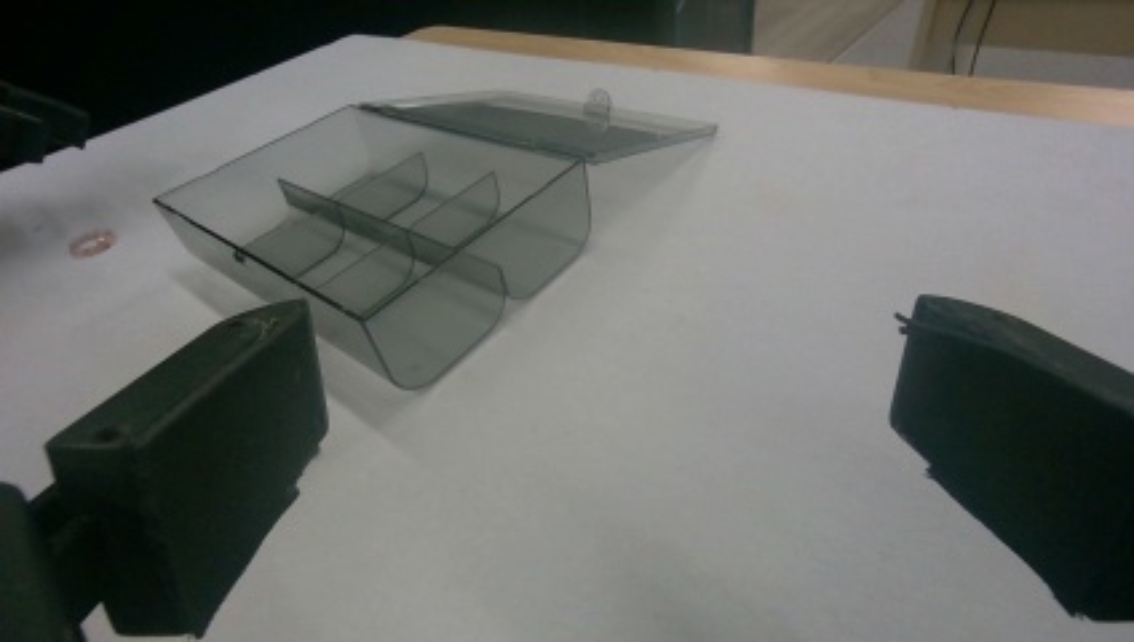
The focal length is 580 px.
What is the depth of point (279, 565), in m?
0.18
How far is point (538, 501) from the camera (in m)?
0.18
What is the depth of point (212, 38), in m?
0.82
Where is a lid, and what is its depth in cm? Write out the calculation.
Location: (592, 132)
Edges: (431, 127), (715, 127)
Size in the image = 715 - 431 = 284 px
True size ≈ 16.6 cm
Distance = focal length × true size / size in the image = 580 × 16.6 / 284 = 33.9 cm
